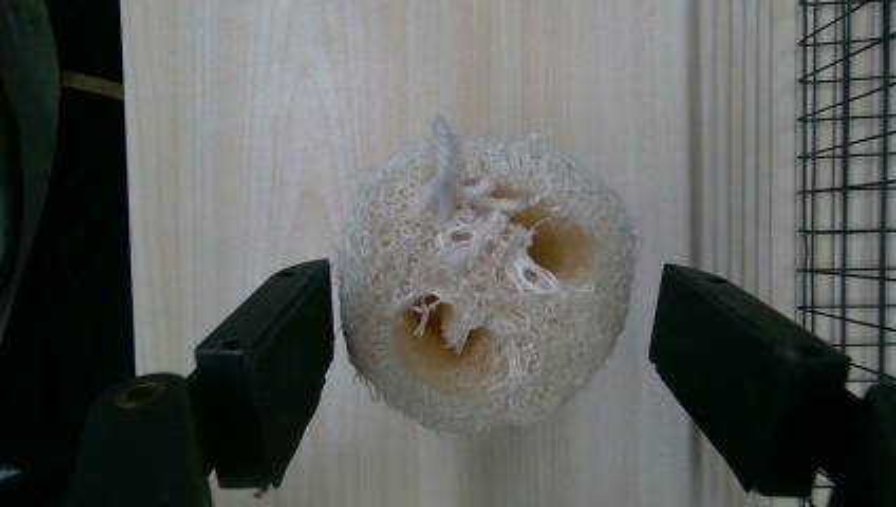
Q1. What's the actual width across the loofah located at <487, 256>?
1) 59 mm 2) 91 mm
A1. 1)

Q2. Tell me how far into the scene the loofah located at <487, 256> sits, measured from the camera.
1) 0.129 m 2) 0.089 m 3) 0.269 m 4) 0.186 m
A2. 2)

